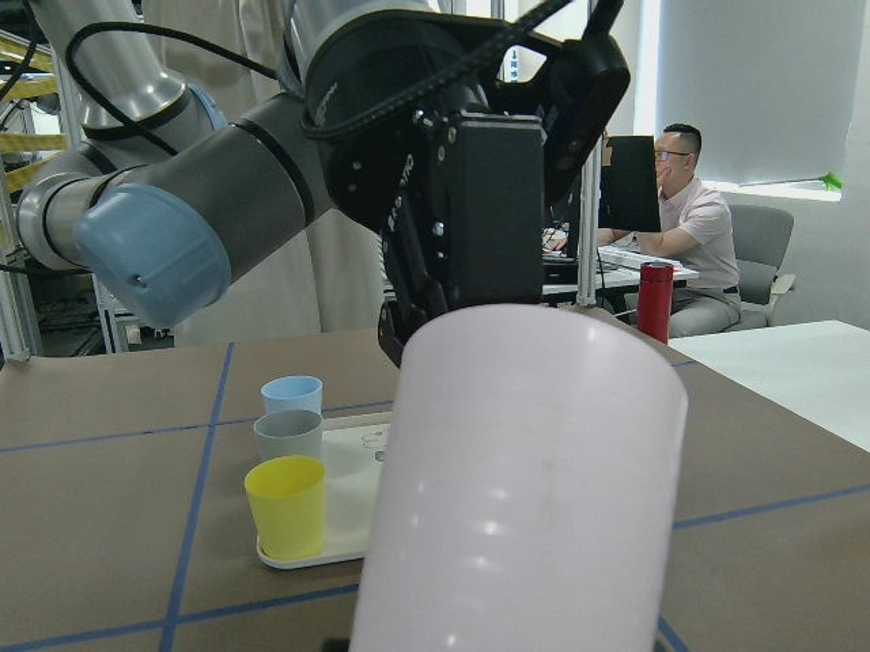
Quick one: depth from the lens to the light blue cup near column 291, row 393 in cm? 83.4 centimeters
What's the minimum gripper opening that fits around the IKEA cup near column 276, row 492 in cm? 6.8 centimeters
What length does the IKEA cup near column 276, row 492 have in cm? 9.7 centimeters
